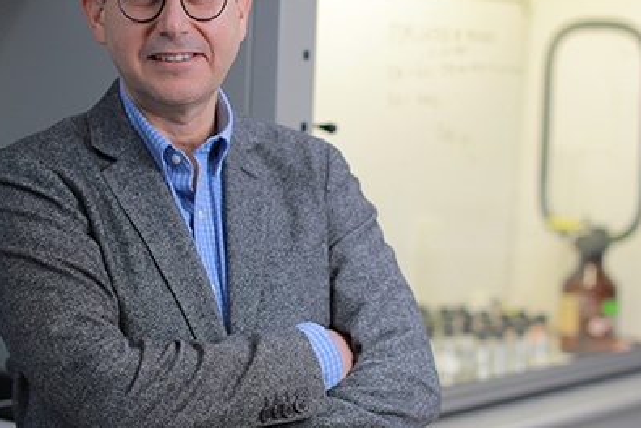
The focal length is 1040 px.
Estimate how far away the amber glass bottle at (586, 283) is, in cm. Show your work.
Edge pixels: (588, 228), (587, 353)
Physical size ≈ 33.7 cm
Size in pixels = √((588 − 587)² + (353 − 228)²) = 125 px
Distance = focal length × physical size / size in pixels = 1040 × 33.7 / 125 = 280.4 cm
